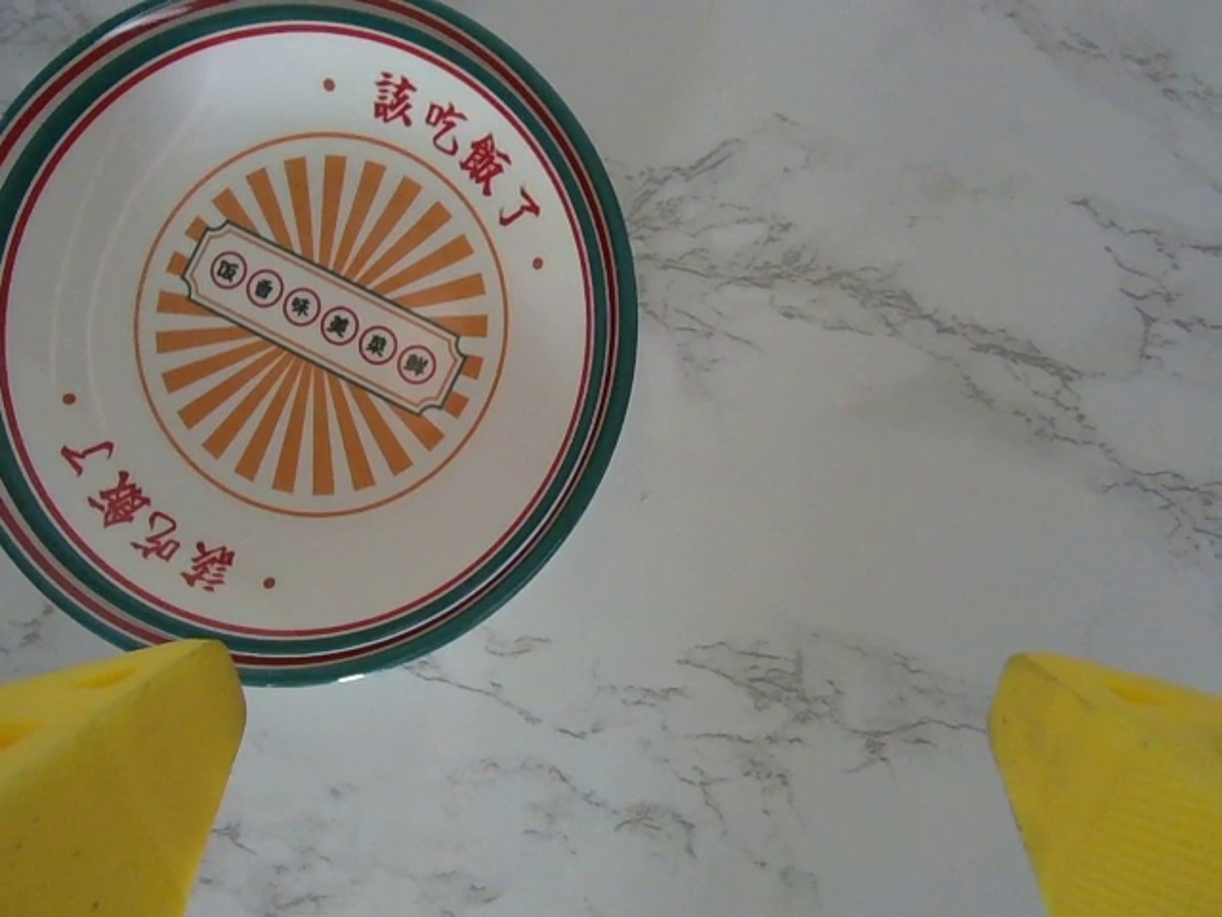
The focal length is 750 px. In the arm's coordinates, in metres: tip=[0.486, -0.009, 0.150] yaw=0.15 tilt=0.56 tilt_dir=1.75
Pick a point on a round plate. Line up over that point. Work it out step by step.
Round plate: pixel (319, 297)
Where the gripper would land: (624, 572)
Error right in the image ≈ -0.090 m
Error up in the image ≈ 0.080 m
Image right, in the arm's axes = (cos(yaw), sin(yaw)) = (cos(0.15), sin(0.15)) = (0.989, 0.149)
Image up, in the arm's axes = (-sin(yaw), cos(yaw)) = (-0.149, 0.989)
Move = error right · image right + error up · image up = -0.090 · (0.989, 0.149) + 0.080 · (-0.149, 0.989) = (-0.101, 0.066) m
Goal = tip + move = (0.486, -0.009) + (-0.101, 0.066) = (0.385, 0.057) m
Length of the move = √((-0.101)² + 0.066²) = 0.121 m
Lined up to begin with (within 0.02 m)? 0.121 ≥ 0.02, so no
